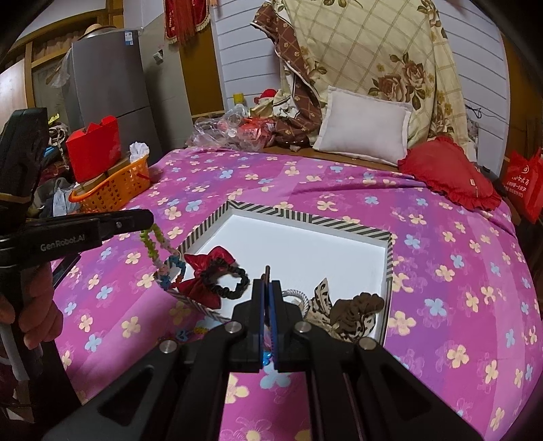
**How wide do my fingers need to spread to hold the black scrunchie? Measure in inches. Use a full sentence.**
For the black scrunchie, the width is 2.5 in.

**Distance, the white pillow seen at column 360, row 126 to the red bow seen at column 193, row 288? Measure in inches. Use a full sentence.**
The straight-line distance between the white pillow seen at column 360, row 126 and the red bow seen at column 193, row 288 is 33.6 in.

